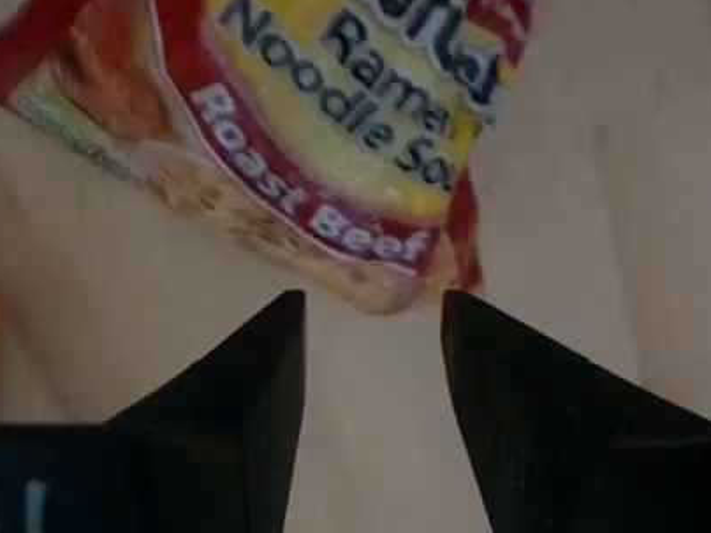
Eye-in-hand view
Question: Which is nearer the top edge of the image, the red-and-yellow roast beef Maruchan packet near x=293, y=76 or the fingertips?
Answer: The red-and-yellow roast beef Maruchan packet near x=293, y=76

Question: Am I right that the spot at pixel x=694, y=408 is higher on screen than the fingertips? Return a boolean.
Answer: False

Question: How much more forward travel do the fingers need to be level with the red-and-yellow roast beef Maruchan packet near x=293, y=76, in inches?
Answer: 0.5

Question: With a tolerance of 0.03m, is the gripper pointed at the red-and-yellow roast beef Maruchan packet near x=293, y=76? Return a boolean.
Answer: False

